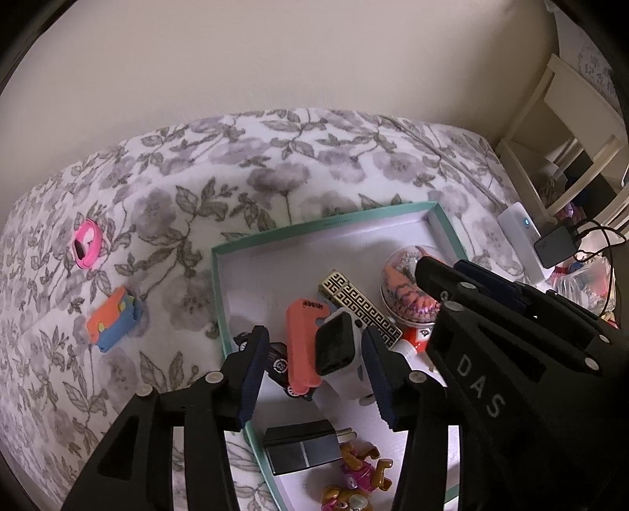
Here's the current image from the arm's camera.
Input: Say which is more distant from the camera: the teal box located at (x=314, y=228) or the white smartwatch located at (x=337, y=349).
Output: teal box
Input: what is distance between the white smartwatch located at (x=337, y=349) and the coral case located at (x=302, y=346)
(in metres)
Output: 0.026
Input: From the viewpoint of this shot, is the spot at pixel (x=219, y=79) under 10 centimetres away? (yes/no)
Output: No.
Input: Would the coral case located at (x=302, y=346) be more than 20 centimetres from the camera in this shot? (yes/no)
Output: No.
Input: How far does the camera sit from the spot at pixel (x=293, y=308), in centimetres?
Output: 17.5
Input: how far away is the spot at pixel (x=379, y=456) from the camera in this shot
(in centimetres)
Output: 15.2
